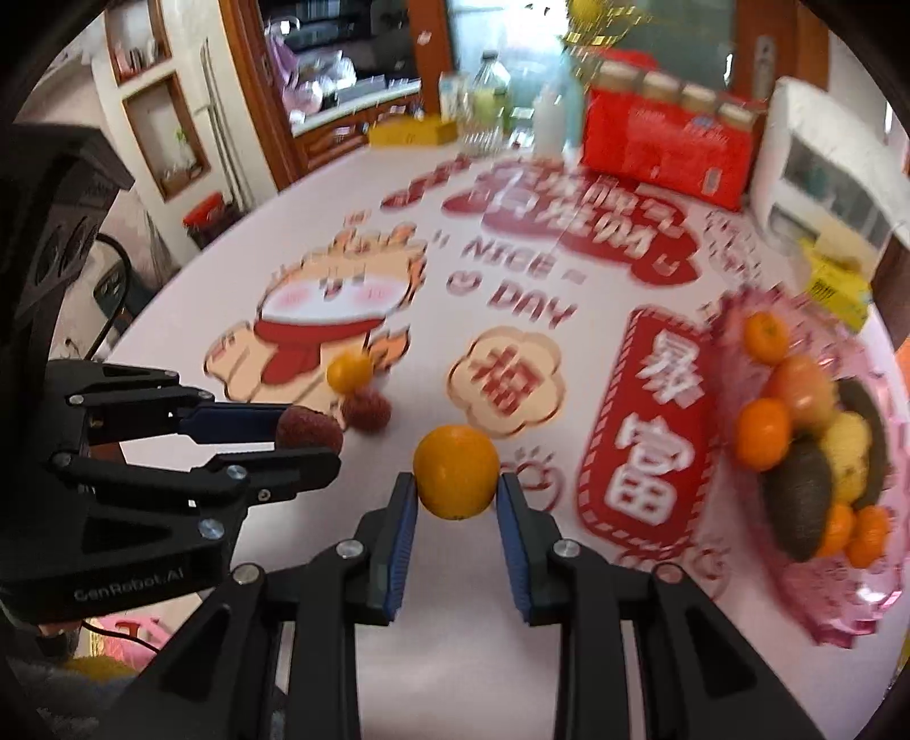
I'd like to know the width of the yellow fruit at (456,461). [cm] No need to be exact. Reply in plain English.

3 centimeters

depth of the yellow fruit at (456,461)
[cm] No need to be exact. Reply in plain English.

About 11 centimeters from the camera.

